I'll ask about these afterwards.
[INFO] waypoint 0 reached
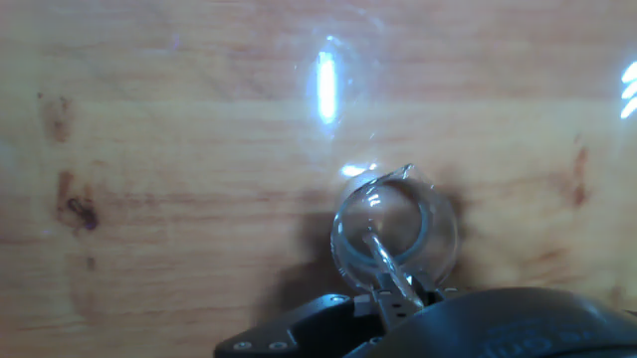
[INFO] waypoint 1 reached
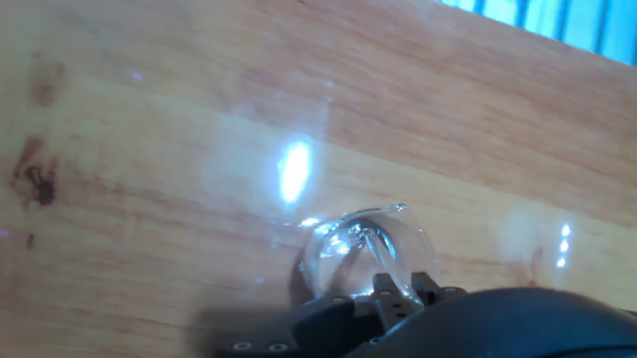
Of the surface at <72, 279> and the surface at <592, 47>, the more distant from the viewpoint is the surface at <592, 47>.
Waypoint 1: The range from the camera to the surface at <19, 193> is 359mm.
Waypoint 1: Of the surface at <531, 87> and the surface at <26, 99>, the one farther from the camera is the surface at <531, 87>.
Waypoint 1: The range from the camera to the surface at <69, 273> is 367mm.
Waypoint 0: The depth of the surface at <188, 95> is 402mm.
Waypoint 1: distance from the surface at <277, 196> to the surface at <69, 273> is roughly 179mm
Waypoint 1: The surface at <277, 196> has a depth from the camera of 395mm.
